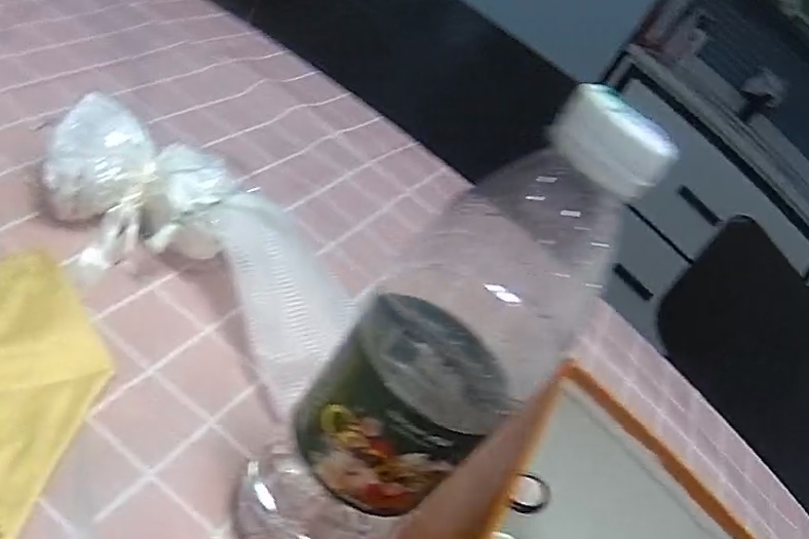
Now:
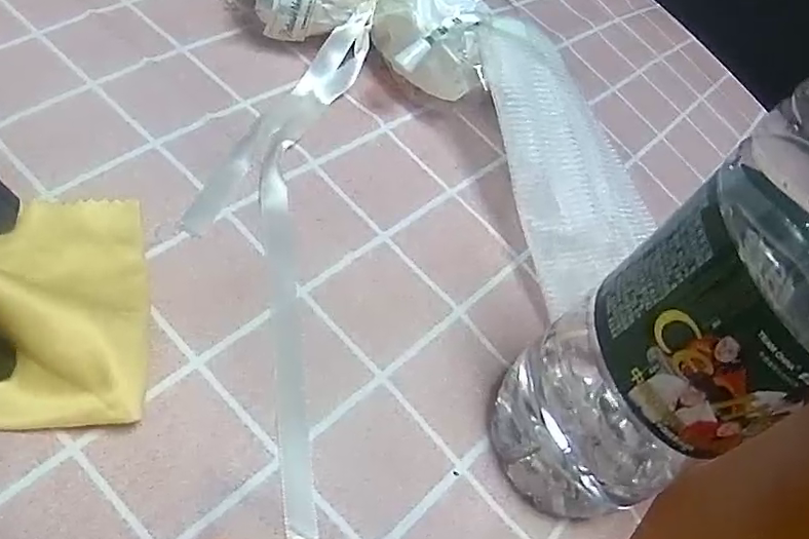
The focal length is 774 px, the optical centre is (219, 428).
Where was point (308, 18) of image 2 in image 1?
[89, 203]
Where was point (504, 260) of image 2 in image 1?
[247, 382]
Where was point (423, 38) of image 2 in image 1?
[176, 215]
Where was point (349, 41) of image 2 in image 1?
[122, 218]
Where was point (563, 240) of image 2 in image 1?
[288, 367]
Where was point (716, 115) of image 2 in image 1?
hidden
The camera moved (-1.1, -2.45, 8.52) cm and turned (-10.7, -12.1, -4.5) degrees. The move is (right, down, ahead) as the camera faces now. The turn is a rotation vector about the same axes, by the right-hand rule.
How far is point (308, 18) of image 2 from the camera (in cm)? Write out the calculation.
In image 1: (89, 203)
Lens distortion: too large to triangulate
Depth ≈ 28.1 cm
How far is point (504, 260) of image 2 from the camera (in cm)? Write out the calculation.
In image 1: (247, 382)
Lens distortion: too large to triangulate
Depth ≈ 28.1 cm
